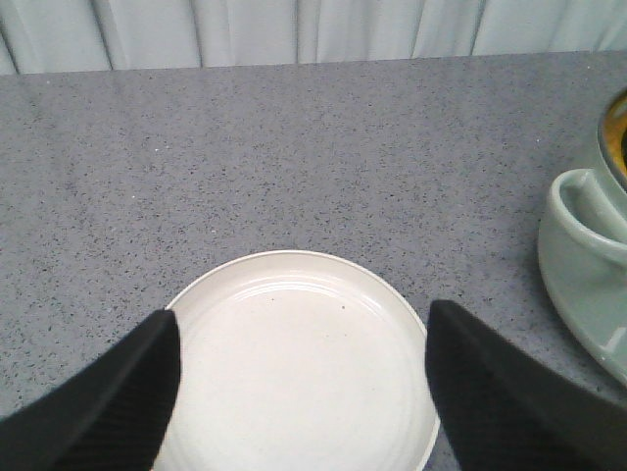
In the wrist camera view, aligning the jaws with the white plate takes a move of 0.4 centimetres to the right and 15.5 centimetres down.
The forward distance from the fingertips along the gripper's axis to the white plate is 16.9 centimetres.
